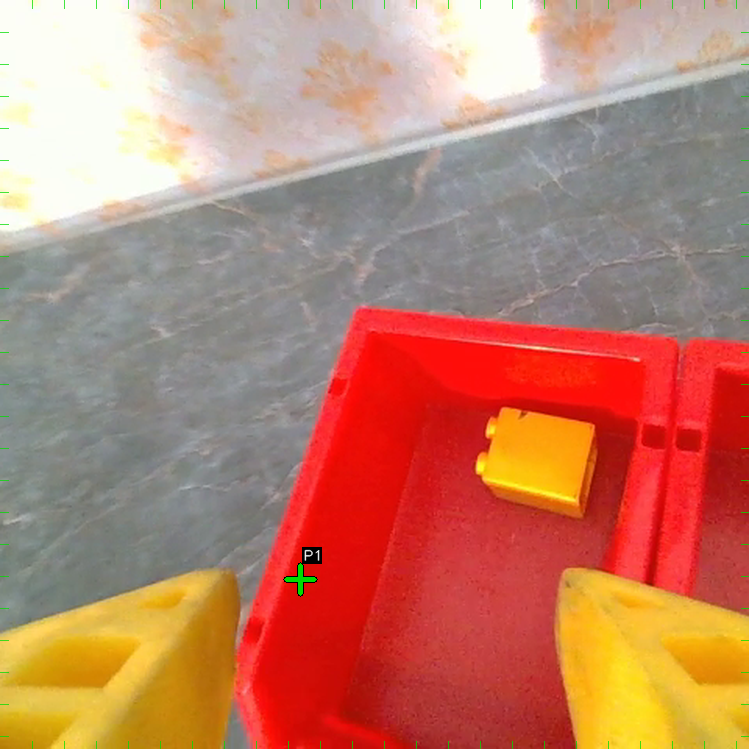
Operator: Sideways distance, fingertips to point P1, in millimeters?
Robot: Left: 34 mm
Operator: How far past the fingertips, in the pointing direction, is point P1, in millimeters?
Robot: 92 mm
